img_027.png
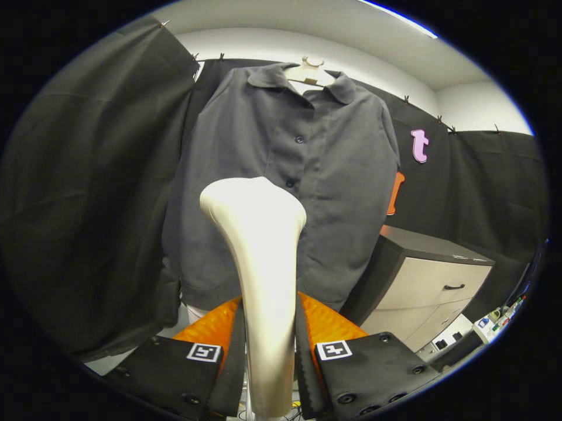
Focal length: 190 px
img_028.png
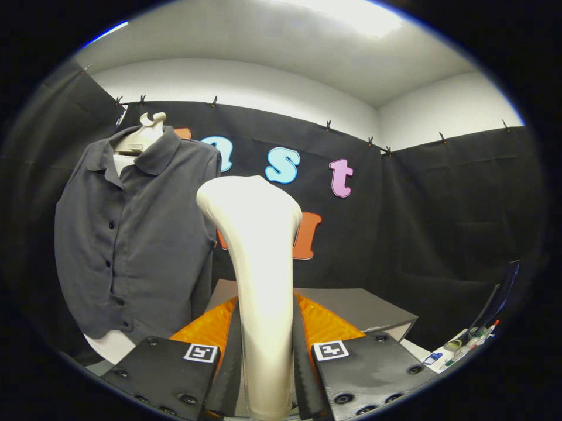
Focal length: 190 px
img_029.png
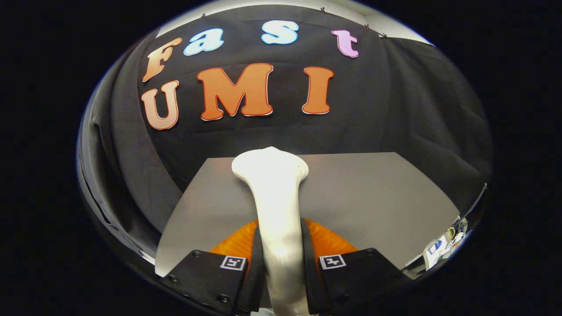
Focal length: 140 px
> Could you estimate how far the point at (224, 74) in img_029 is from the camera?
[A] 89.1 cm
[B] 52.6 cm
[B]
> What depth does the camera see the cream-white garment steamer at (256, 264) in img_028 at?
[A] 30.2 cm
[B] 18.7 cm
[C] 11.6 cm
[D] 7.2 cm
[C]
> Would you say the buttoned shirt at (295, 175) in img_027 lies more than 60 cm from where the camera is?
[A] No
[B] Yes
[A]
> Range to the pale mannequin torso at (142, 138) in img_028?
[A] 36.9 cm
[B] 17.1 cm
[A]
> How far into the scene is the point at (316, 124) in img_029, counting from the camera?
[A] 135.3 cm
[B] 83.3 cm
[B]
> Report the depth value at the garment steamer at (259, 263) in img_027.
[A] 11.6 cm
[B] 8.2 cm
[A]
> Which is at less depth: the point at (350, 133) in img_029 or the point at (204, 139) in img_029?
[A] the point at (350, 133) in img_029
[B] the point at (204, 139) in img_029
[B]
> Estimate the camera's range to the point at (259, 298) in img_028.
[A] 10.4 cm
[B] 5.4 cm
[A]
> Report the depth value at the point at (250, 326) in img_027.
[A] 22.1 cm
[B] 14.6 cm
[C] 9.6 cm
[C]
